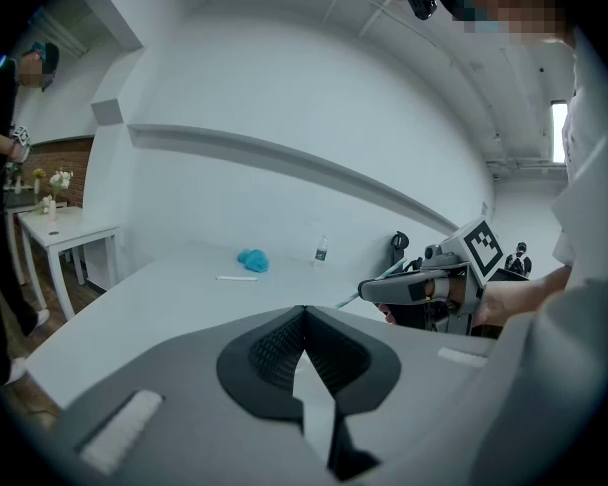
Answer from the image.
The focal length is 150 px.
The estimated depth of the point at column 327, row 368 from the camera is 8 centimeters.
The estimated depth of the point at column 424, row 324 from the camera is 17 centimeters.
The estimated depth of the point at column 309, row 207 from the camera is 113 centimeters.
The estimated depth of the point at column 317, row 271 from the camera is 93 centimeters.
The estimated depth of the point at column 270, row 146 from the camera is 89 centimeters.
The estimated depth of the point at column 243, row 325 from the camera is 7 centimeters.
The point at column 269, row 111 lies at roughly 77 centimeters from the camera.
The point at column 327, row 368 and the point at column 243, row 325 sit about 6 centimeters from each other.
